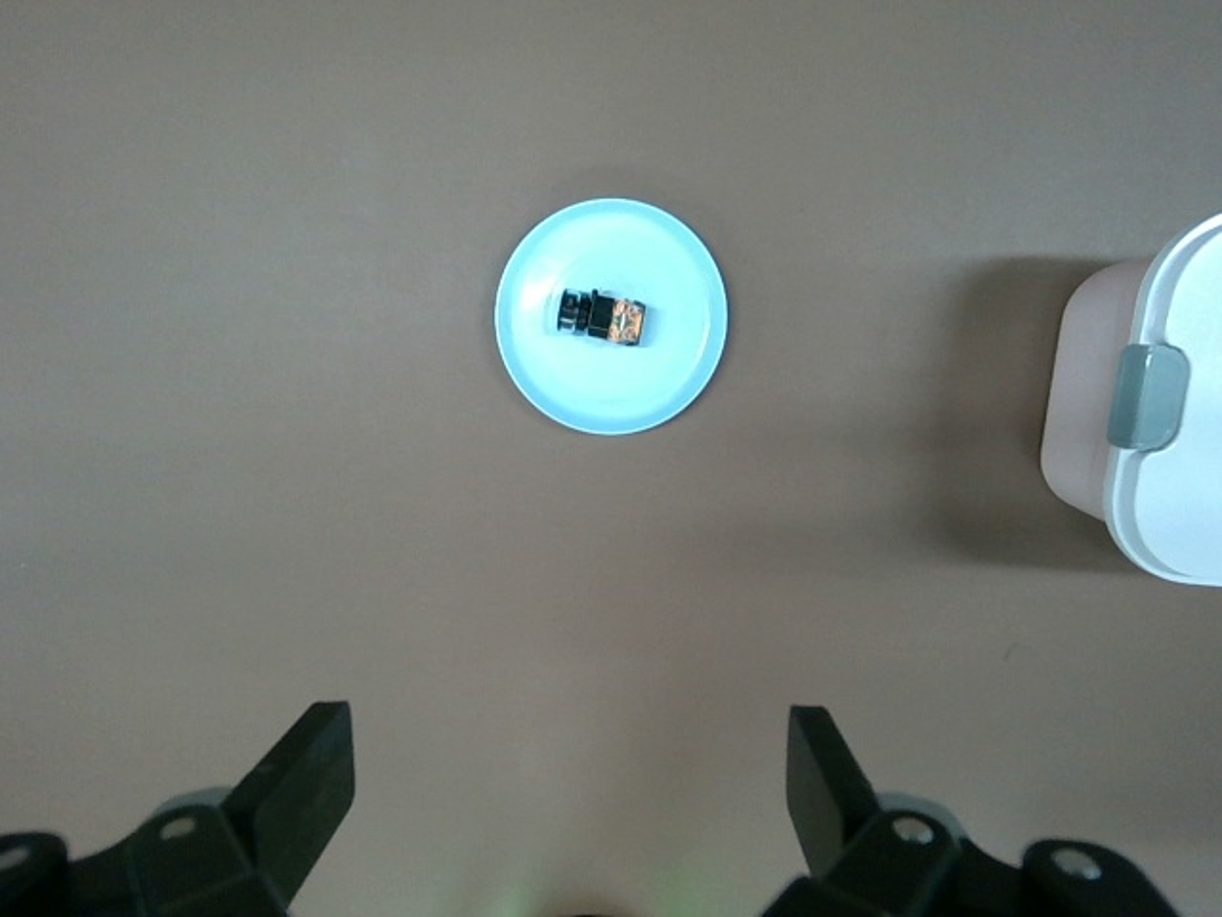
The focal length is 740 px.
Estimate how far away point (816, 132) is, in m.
0.582
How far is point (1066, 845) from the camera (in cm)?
9.9
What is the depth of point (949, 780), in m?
0.673
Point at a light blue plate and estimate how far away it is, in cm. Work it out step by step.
Position in the image: (631, 249)
Edges: (528, 399), (694, 233)
Size in pixels = √((694 − 528)² + (399 − 233)²) = 235 px
Physical size ≈ 18.7 cm
Depth = focal length × physical size / size in pixels = 740 × 18.7 / 235 = 58.9 cm
